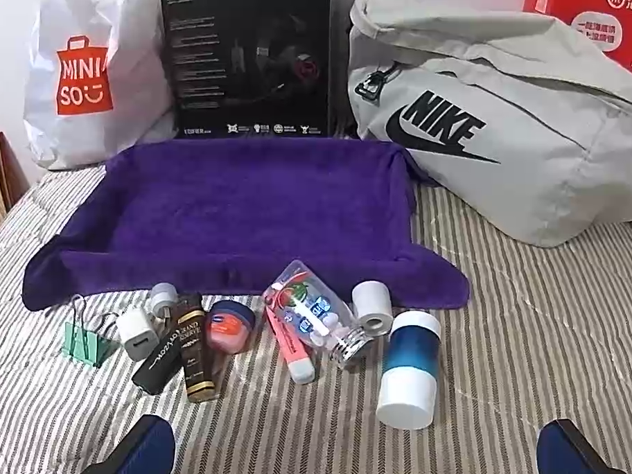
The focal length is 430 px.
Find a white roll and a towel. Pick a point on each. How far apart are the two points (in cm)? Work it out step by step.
White roll: pixel (369, 296), depth ≈ 31.2 cm
Towel: pixel (199, 215), depth ≈ 40.9 cm
Offset in the image plane ≈ 18.8 cm
Depth offset = 40.9 - 31.2 = 9.7 cm
Straight-line distance = √(offset in the image plane² + depth offset²) = √(18.8² + 9.7²) = 21.2 cm
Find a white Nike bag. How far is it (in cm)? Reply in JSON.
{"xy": [511, 109], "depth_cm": 34.5}
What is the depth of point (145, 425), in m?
0.095
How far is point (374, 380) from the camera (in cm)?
29.4
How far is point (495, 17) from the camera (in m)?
0.343
